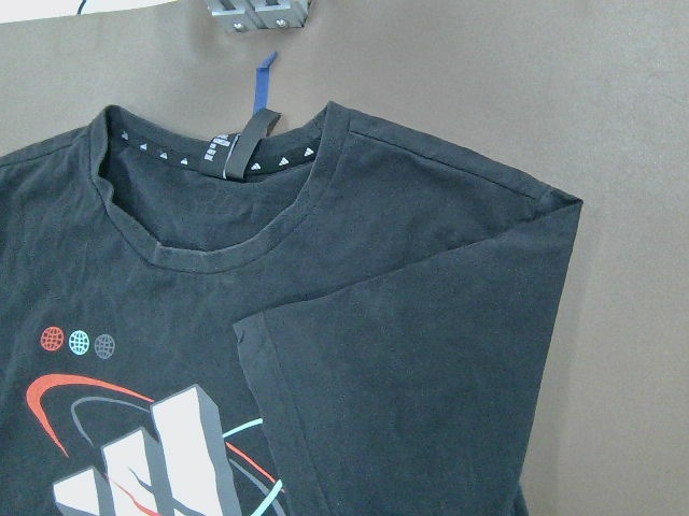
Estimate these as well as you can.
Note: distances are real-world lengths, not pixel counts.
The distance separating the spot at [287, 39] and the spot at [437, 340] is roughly 232 mm.
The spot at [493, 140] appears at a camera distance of 302 mm.
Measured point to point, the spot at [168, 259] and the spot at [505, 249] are 226 mm apart.
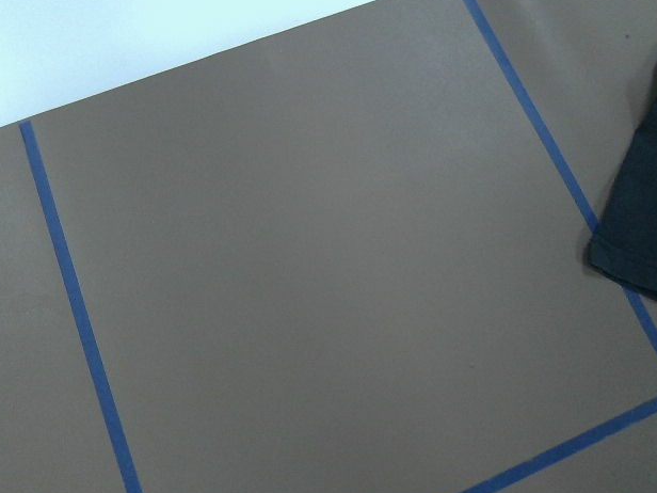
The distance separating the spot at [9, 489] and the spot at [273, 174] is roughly 297 mm.
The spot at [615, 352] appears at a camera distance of 380 mm.
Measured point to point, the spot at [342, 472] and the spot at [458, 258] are 182 mm apart.
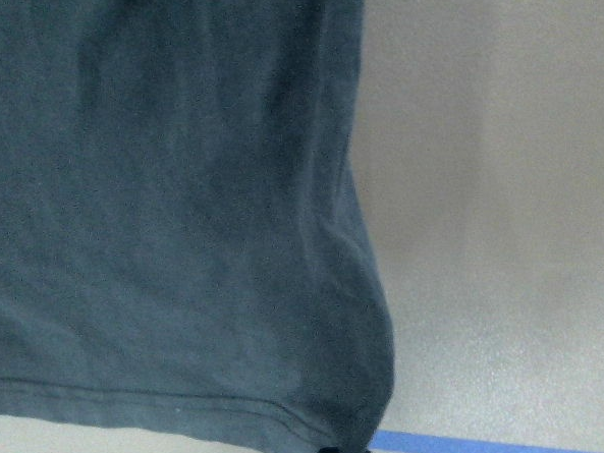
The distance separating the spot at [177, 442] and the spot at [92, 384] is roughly 46 mm.
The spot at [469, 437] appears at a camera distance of 180 mm.
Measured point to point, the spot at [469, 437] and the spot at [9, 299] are 195 mm apart.
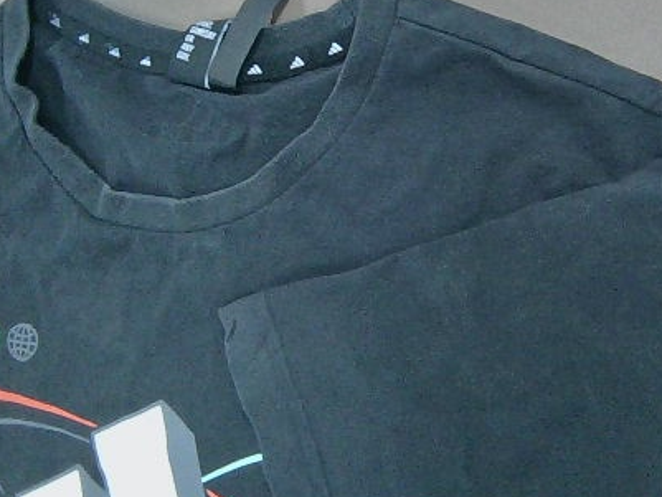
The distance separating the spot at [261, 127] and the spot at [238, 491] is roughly 156 mm.
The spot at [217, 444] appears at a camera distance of 337 mm.
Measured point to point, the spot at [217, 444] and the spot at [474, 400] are 114 mm apart.
